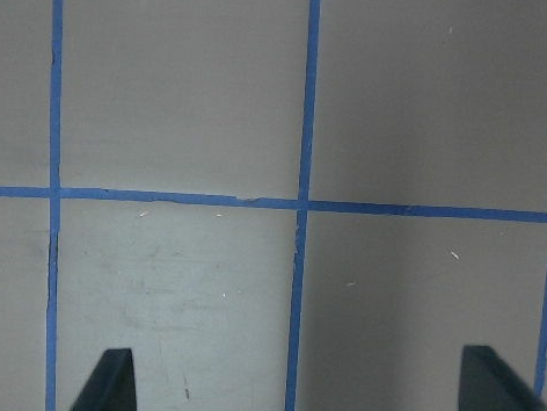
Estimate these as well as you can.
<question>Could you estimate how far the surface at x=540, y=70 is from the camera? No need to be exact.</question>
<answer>0.51 m</answer>
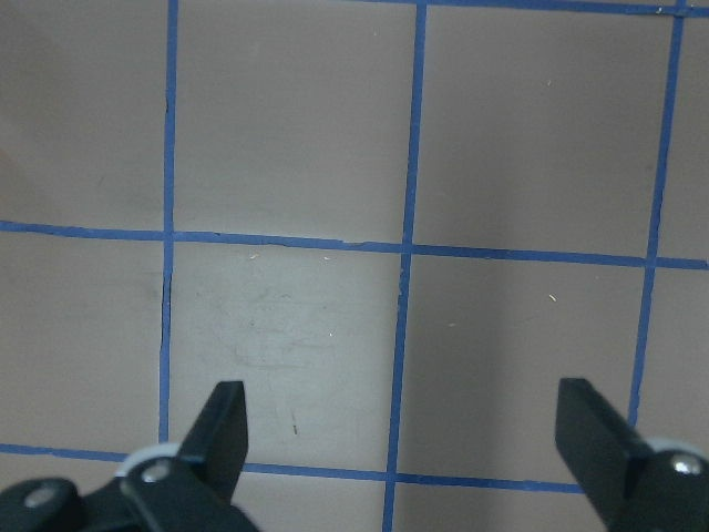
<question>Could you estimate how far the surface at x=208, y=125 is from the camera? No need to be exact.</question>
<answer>0.51 m</answer>
